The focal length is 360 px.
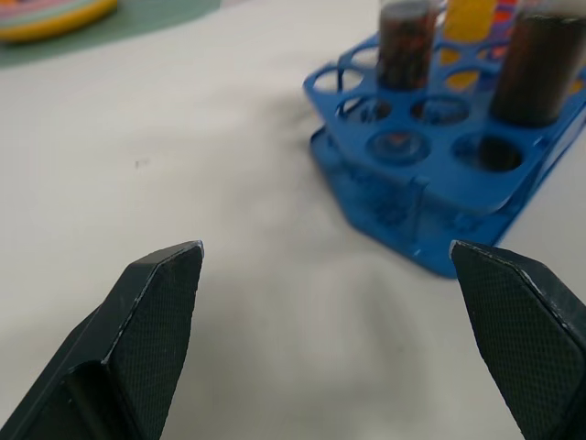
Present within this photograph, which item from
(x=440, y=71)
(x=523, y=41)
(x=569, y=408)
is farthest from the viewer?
(x=440, y=71)

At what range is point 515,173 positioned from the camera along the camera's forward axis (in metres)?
0.136

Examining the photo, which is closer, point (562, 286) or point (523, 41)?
point (562, 286)

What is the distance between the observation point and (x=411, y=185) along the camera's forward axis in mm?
140

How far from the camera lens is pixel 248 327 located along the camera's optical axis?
0.145 meters

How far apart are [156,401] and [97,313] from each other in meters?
0.021

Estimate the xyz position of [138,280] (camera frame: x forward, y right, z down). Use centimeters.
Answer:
(7.0, -3.0, 1.1)

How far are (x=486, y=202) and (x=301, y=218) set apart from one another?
0.291 feet

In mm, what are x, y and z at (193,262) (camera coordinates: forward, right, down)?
(94, -26, 11)

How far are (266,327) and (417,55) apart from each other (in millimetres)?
145

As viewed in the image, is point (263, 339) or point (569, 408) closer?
point (569, 408)

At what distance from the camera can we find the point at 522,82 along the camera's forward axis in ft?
0.482

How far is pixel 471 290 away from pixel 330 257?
0.083 meters

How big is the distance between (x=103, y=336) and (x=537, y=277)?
80 mm

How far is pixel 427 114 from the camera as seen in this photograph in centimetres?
17.8

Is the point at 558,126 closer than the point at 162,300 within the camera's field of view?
No

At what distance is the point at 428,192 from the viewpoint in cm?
13.5

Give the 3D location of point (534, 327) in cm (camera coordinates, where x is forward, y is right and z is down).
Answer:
(6.7, 4.5, 2.0)

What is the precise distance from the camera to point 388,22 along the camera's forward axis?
16.7 centimetres

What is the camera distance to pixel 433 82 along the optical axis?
18.8 cm

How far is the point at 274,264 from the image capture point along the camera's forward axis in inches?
6.63

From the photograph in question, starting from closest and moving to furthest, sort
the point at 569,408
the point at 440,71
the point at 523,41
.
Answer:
the point at 569,408 → the point at 523,41 → the point at 440,71

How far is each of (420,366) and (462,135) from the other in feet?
0.323
